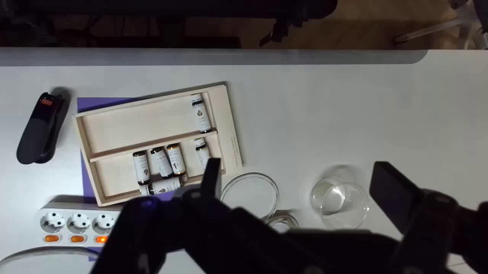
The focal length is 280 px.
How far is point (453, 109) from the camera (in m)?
0.724
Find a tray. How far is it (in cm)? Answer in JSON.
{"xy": [228, 129], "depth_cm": 56.9}
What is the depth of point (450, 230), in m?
0.090
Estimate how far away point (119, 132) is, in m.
0.543
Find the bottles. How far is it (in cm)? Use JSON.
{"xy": [201, 116], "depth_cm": 55.4}
